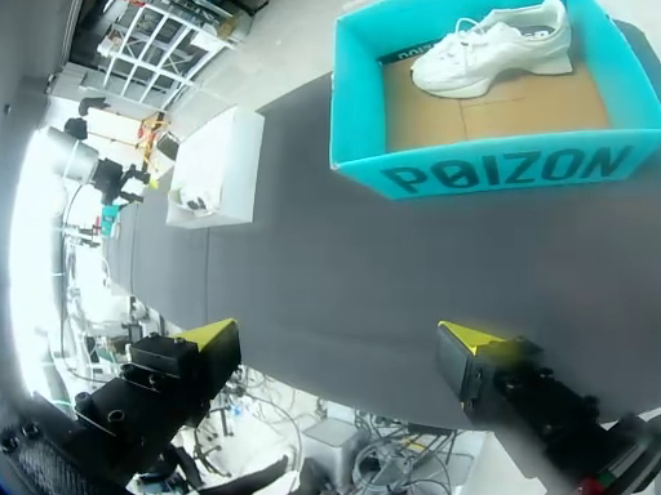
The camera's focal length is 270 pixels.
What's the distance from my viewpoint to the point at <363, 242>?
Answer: 457 mm from the camera.
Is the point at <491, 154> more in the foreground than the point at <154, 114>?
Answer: yes
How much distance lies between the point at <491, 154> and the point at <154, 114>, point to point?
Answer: About 5561 mm.
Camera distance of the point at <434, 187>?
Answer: 349 mm.
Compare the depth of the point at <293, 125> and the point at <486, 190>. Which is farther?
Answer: The point at <293, 125> is deeper.
